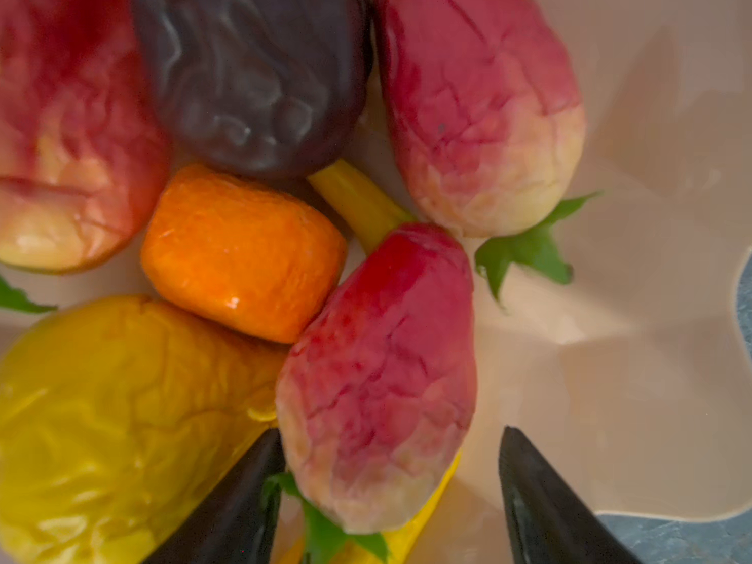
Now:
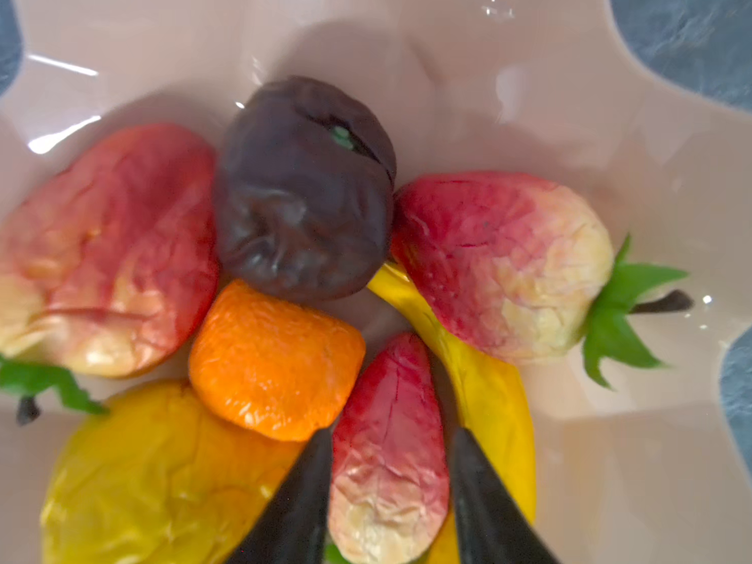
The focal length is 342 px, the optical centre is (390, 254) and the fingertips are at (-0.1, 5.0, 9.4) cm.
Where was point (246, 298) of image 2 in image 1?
[203, 171]
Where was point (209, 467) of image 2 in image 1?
[182, 389]
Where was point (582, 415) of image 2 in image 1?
[580, 338]
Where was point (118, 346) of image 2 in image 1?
[58, 228]
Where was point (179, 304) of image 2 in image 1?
[129, 178]
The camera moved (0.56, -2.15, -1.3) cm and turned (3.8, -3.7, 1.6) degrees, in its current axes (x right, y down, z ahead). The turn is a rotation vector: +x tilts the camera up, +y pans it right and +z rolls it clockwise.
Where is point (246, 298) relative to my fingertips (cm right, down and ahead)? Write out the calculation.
Match in image 1: (203, 171)
Lens distortion: small, but non-square pixels can throw off triangulation
Depth ~ 10.6 cm
Right of the camera = (x - centre x) * depth / focal length = (246 - 390) * 10.6 / 342 = -4.5 cm
Down from the camera = (y - centre y) * depth / focal length = (298 - 254) * 10.6 / 342 = 1.4 cm
Offset = (right, down, depth) - fingertips = (-4.5, 1.4, 10.6) - (-0.1, 5.0, 9.4) = (-4.4, -3.6, 1.2) cm
Between the fingers? no
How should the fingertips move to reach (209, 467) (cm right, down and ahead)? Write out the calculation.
Match in image 1: (182, 389)
Lens distortion: small, but non-square pixels can throw off triangulation
Depth ~ 9.5 cm
Right of the camera ~ -5.1 cm
Down from the camera ~ 5.6 cm
Offset = (right, down, depth) - fingertips = (-5.1, 5.6, 9.5) - (-0.1, 5.0, 9.4) = (-5.0, 0.6, 0.1) cm
Between the fingers? maybe
